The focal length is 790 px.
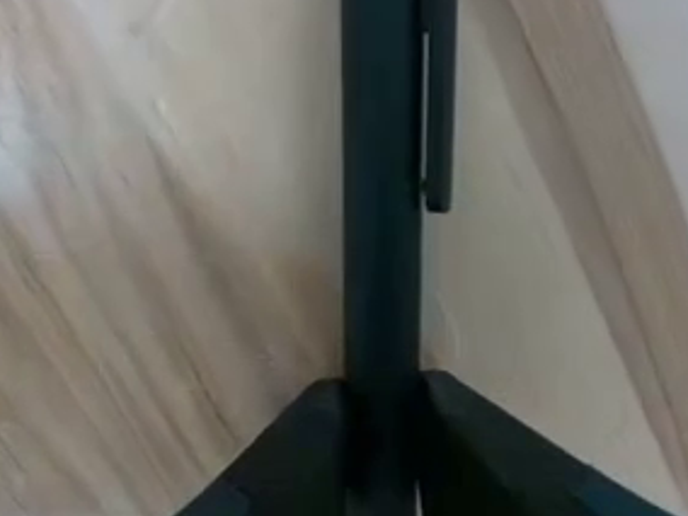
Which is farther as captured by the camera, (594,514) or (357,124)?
(357,124)

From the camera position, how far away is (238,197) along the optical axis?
9.6cm

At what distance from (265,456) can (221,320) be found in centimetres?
2.5

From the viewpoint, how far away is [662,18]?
99 mm

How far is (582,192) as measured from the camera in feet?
0.33

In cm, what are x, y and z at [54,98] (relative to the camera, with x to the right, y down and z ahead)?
(-3.4, -1.9, 9.1)

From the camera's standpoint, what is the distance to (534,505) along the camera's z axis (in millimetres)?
69

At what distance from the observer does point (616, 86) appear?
0.327 ft

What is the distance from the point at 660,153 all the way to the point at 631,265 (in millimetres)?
15

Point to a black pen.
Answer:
[381, 117]

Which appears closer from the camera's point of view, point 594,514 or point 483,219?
point 594,514

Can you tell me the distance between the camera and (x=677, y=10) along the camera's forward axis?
0.10 m

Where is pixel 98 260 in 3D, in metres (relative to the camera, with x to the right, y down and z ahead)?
(-0.030, 0.000, 0.095)

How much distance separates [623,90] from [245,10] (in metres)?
0.05

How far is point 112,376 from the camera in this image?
9.8cm

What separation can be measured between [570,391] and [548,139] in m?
0.03

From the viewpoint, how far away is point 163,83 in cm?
9.2
